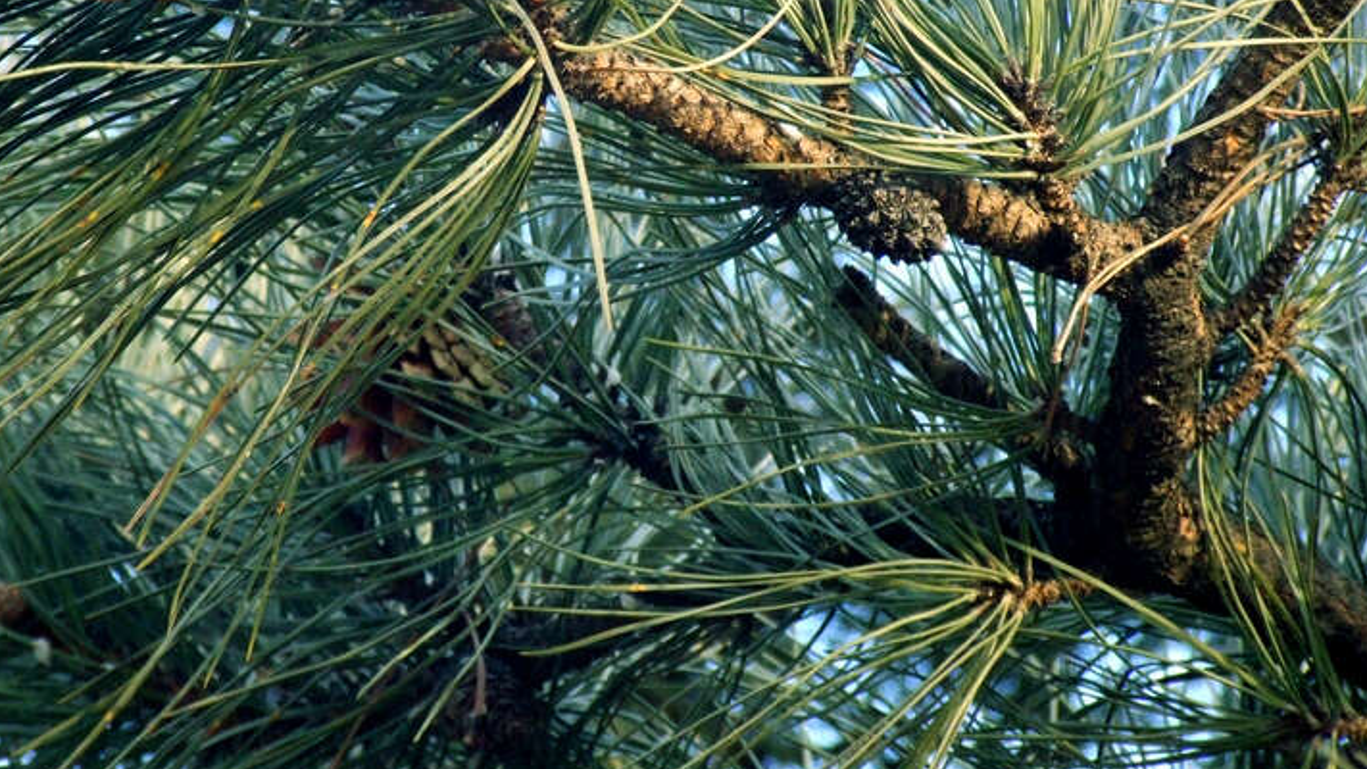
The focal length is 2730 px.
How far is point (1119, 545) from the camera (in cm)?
71.5
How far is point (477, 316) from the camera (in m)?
0.779
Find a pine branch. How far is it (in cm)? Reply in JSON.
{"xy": [748, 129], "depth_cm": 65.4}
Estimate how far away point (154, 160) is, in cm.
61.8
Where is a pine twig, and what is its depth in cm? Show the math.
Location: (958, 375)
Opposite edges: (837, 291), (1085, 464)
Span in the image = sqrt((1085 - 837)^2 + (464 - 291)^2) = 302 px
Real span: about 8.2 cm
Distance from the camera = focal length * real span / span in the image = 2730 * 8.2 / 302 = 74.1 cm
